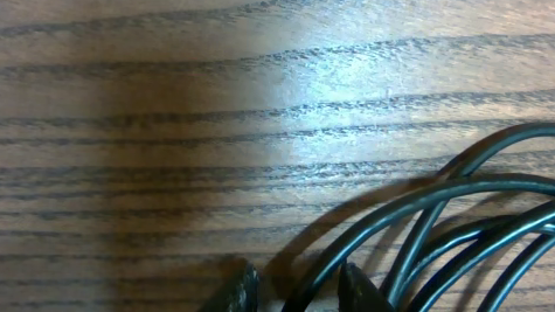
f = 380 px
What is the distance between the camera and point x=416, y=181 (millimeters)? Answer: 101 millimeters
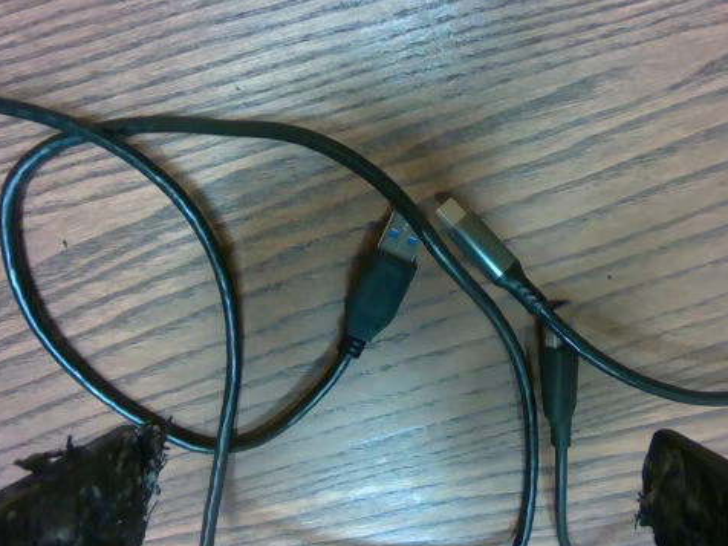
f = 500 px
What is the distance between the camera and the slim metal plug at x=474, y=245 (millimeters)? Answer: 146 millimeters
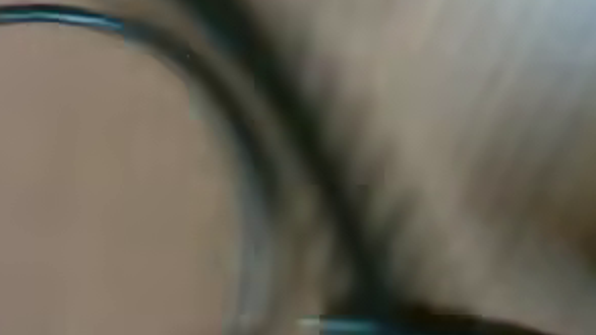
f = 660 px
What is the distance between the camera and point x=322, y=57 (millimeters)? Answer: 148 millimeters
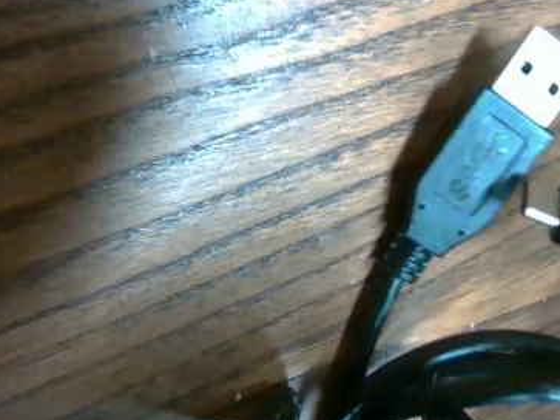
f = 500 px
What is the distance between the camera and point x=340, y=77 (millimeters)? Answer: 81 millimeters
